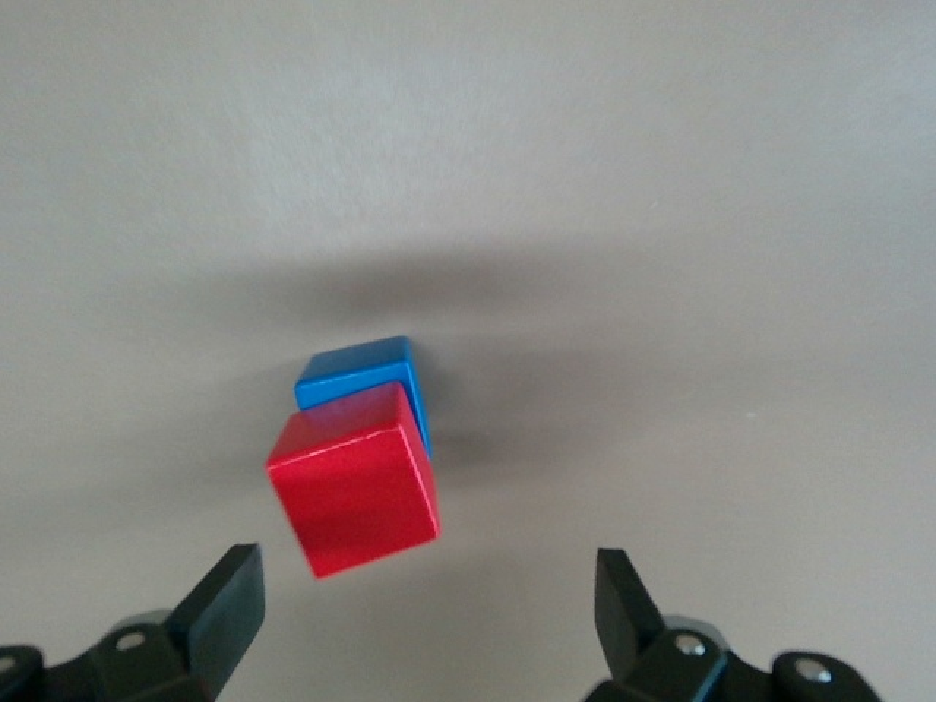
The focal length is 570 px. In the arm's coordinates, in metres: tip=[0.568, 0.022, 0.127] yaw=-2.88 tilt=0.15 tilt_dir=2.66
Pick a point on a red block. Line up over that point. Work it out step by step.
Red block: pixel (348, 468)
Spot straight below the gripper: (428, 501)
Offset right in the image ≈ -0.026 m
Offset up in the image ≈ 0.013 m
Image right, in the arm's axes = (cos(yaw), sin(yaw)) = (cos(-2.88), sin(-2.88)) = (-0.966, -0.259)
Image up, in the arm's axes = (-sin(yaw), cos(yaw)) = (0.259, -0.966)
Move = offset right × image right + offset up × image up = -0.026 × (-0.966, -0.259) + 0.013 × (0.259, -0.966) = (0.028, -0.006) m
Target = tip + move = (0.568, 0.022) + (0.028, -0.006) = (0.596, 0.016) m
Distance to move = √(0.028² + (-0.006)²) = 0.029 m
Lined up already (within 0.02 m)? 0.029 ≥ 0.02, so no
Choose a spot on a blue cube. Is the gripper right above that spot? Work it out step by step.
Blue cube: pixel (337, 373)
Spot straight below the gripper: (428, 501)
Offset right in the image ≈ -0.034 m
Offset up in the image ≈ 0.034 m
Image right, in the arm's axes = (cos(yaw), sin(yaw)) = (cos(-2.88), sin(-2.88)) = (-0.966, -0.259)
Image up, in the arm's axes = (-sin(yaw), cos(yaw)) = (0.259, -0.966)
Move = offset right × image right + offset up × image up = -0.034 × (-0.966, -0.259) + 0.034 × (0.259, -0.966) = (0.042, -0.024) m
Target = tip + move = (0.568, 0.022) + (0.042, -0.024) = (0.610, -0.002) m
Distance to move = √(0.042² + (-0.024)²) = 0.048 m
Lined up (within 0.02 m)? 0.048 ≥ 0.02, so no
